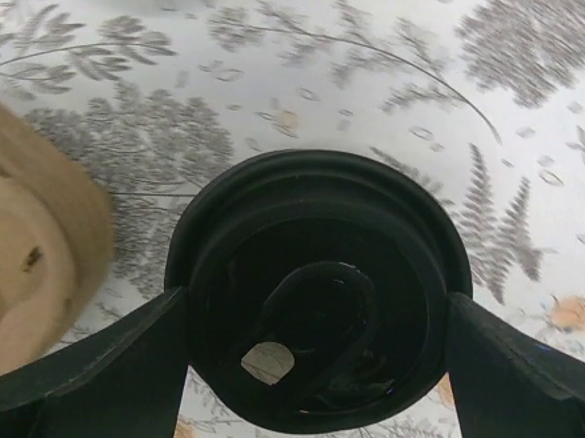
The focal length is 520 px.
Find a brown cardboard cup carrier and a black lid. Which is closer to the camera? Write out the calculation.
Brown cardboard cup carrier: pixel (25, 253), depth ≈ 22.8 cm
Black lid: pixel (319, 253), depth ≈ 13.6 cm
Depths: 13.6 < 22.8
Closer: black lid
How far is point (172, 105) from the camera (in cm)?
23.5
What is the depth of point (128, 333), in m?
0.108
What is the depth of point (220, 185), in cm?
14.0
